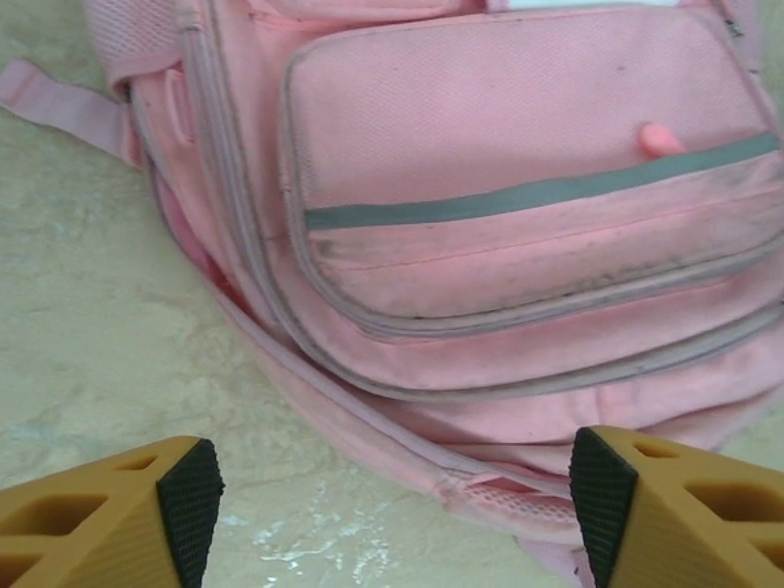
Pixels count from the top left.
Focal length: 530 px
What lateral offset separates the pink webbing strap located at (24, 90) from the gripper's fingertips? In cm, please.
left by 18.6

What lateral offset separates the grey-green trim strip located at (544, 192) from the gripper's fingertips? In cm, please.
right by 6.5

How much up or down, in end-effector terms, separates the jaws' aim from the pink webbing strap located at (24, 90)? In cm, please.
up by 3.5

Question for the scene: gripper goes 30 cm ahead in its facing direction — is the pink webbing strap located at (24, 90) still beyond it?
Nope

